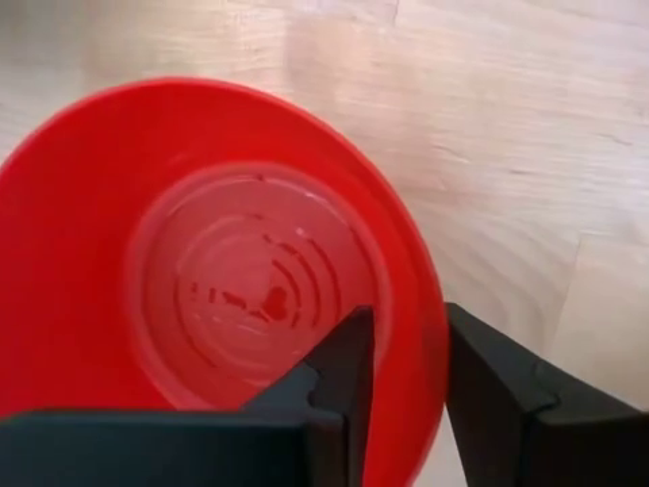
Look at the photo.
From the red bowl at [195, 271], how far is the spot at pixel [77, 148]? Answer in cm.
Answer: 4.3
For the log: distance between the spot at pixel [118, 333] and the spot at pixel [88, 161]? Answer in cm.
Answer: 4.9
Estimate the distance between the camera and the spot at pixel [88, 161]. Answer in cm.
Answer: 11.3
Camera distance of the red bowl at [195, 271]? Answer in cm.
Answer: 12.9
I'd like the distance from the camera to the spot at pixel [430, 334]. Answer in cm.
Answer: 9.8
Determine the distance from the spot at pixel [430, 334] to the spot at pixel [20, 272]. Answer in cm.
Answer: 10.2
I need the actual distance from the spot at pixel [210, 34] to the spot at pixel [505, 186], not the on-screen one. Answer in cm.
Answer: 10.5
